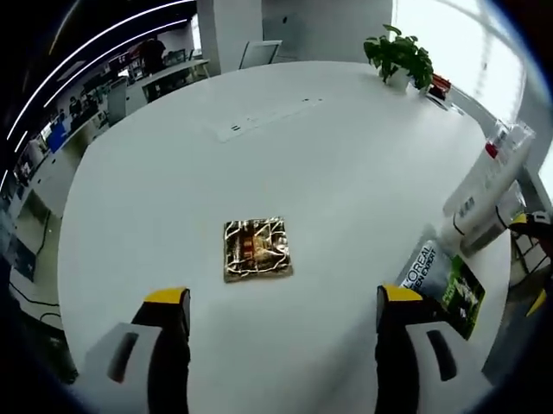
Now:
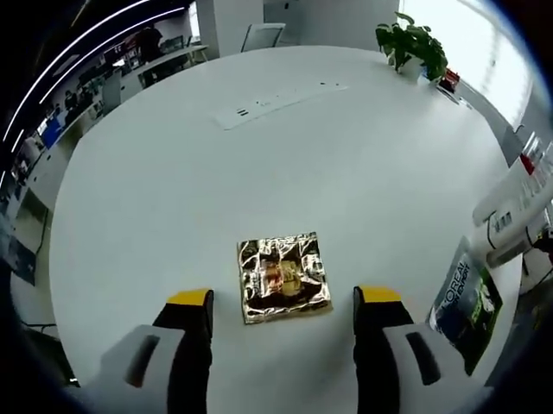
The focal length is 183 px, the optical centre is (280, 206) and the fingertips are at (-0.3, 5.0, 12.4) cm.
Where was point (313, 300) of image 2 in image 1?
[278, 265]
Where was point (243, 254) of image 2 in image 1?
[228, 230]
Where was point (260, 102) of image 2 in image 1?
[251, 118]
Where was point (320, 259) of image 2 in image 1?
[285, 235]
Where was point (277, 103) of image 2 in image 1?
[269, 118]
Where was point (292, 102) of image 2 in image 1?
[283, 116]
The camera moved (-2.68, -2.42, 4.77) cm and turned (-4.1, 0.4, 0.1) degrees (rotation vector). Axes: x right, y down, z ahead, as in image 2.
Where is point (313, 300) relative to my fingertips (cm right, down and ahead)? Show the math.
Same point in image 1: (278, 265)
Lens distortion: too large to triangulate
Depth by eye ~ 11.7 cm
Right of the camera ~ 2.3 cm
Down from the camera ~ 6.8 cm
From the fingertips = (right, down, depth) - fingertips = (2.3, 6.8, 11.7) - (-0.3, 5.0, 12.4) = (2.6, 1.8, -0.7) cm
Between the fingers? maybe
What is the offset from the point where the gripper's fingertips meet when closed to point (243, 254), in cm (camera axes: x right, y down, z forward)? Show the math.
Same point in image 1: (228, 230)
Lens distortion: small
With the camera's turn undone = (228, 230) rotated by (4.1, -0.4, -0.1) degrees = (227, 217)
Parallax in y = 217 - 254 = -37 px
Pixels from centre = 217 - 206 = 11 px
Depth = (focal length * move down - pixels from centre * move ahead) / parallax = (183 * (-2.42) - 11 * 4.77) / (-37) = (-442.86 - 52.47) / (-37) = -495.33 / (-37) = 13.4 cm
Right of the camera ~ -2.9 cm
Down from the camera ~ 3.7 cm
From the fingertips = (right, down, depth) - fingertips = (-2.9, 3.7, 13.4) - (-0.3, 5.0, 12.4) = (-2.6, -1.3, 1.0) cm
Between the fingers? maybe
